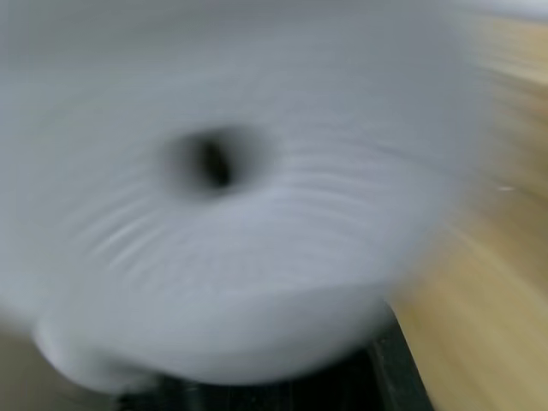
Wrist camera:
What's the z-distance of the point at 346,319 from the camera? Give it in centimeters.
around 10.5 cm
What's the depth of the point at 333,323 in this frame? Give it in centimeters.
around 10.5 cm
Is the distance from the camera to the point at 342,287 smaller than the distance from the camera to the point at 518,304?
yes
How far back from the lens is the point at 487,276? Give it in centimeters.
around 26.9 cm
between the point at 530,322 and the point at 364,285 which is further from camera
the point at 530,322
